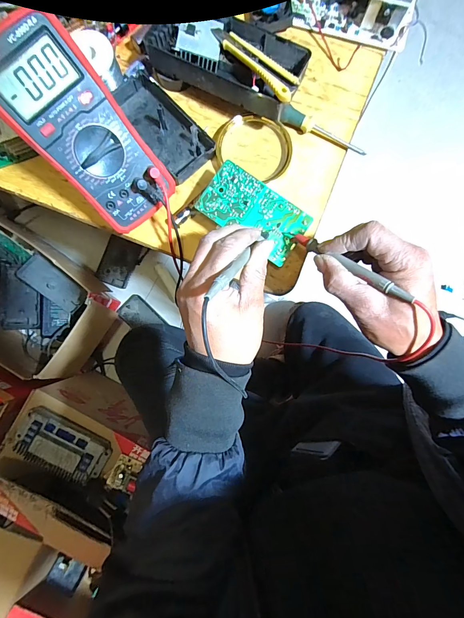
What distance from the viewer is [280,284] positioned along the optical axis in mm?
371

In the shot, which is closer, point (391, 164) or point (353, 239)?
point (353, 239)

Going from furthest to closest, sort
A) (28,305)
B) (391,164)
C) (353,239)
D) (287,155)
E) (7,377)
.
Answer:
(391,164)
(28,305)
(7,377)
(287,155)
(353,239)

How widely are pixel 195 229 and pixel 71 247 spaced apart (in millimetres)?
694

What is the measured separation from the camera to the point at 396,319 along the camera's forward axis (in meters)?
0.262

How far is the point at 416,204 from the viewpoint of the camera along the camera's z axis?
957 millimetres

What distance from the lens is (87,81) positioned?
0.914 feet

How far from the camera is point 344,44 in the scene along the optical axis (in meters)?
0.383

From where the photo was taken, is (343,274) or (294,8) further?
(294,8)

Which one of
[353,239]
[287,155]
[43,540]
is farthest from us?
[43,540]

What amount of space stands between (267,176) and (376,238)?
6.87 inches

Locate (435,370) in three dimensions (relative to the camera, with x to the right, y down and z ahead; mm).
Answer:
(178, 54, 271)

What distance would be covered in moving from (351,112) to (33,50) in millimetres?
336

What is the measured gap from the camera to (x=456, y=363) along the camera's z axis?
0.265m

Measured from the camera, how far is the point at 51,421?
58.7 centimetres

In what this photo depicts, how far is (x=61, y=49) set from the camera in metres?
0.264

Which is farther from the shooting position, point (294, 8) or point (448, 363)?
point (294, 8)

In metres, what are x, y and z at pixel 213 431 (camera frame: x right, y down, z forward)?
(-0.016, 0.107, 0.270)

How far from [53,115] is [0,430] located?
62.7 cm

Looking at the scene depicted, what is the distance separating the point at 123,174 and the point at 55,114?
2.85 inches

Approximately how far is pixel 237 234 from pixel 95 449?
533 millimetres

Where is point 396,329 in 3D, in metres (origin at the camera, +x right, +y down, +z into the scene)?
(0.140, 0.018, 0.266)

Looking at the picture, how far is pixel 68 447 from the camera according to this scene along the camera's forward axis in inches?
22.84
